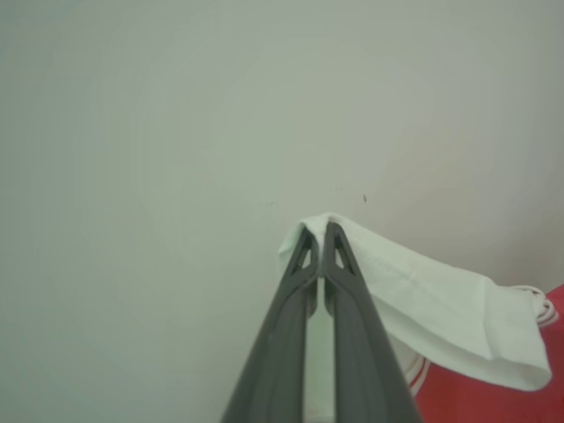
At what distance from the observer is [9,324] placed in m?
0.287

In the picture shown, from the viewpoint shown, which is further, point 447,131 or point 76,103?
point 447,131

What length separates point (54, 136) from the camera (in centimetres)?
24.9

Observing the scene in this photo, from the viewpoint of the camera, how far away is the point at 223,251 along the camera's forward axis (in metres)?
0.297

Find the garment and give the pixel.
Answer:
(439,311)

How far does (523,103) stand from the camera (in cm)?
30.0

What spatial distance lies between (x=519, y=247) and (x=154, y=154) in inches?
18.07

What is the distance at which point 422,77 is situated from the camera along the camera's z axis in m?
0.277

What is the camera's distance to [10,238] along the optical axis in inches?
10.48

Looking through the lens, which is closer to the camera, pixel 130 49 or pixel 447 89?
pixel 130 49

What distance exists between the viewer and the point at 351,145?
0.285 metres

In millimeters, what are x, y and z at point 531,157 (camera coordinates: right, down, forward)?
(314, -68, 322)

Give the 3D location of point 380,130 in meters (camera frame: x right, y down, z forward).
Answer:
(0.102, -0.083, 0.285)

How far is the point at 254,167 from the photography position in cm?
27.8

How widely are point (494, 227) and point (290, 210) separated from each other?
10.68 inches

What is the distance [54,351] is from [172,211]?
185 millimetres

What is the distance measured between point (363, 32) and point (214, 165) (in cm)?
18.8
